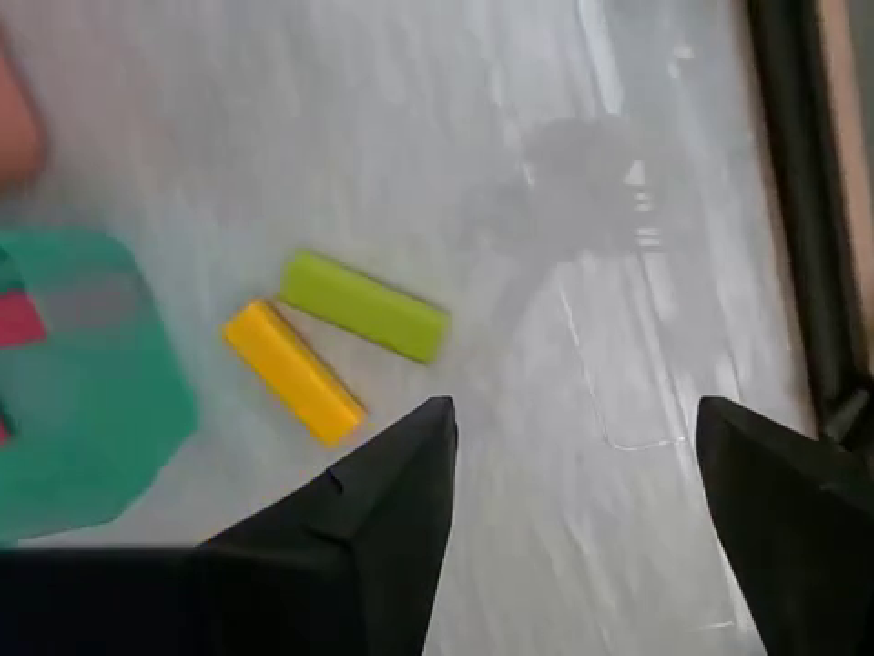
Input: what's the real distance the yellow block near column 297, row 370 to the lime green block near column 365, row 308
Report lengths in m. Answer in JSON.
Output: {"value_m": 0.046}
Input: the lime green block near column 365, row 308, width
Report lengths in m. Answer in JSON.
Output: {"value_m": 0.029}
Input: What's the physical length of the lime green block near column 365, row 308? Report lengths in m. Answer in JSON.
Output: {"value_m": 0.080}
Input: Give me the range from the camera to the yellow block near column 297, row 370. Report lengths in m. Answer in JSON.
Output: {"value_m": 0.281}
